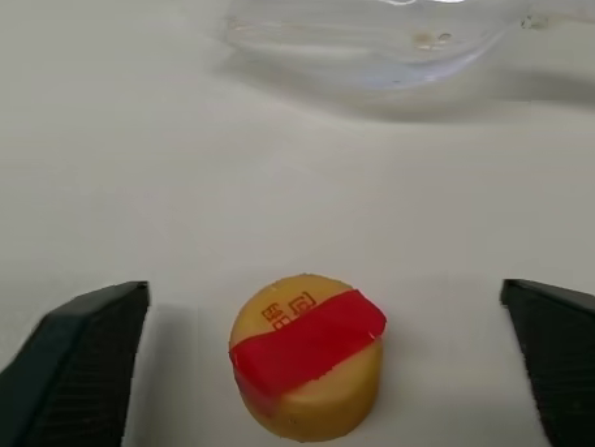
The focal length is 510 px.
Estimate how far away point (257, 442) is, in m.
0.097
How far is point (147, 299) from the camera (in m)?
0.089
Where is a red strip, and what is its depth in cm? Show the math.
Location: (274, 362)
Edge pixels: (238, 384), (372, 304)
Apparent size = sqrt((372 - 238)**2 + (384 - 304)**2) = 156 px
Actual size ~ 2.8 cm
Depth = focal length * actual size / apparent size = 510 * 2.8 / 156 = 9.2 cm
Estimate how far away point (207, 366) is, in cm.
10.7
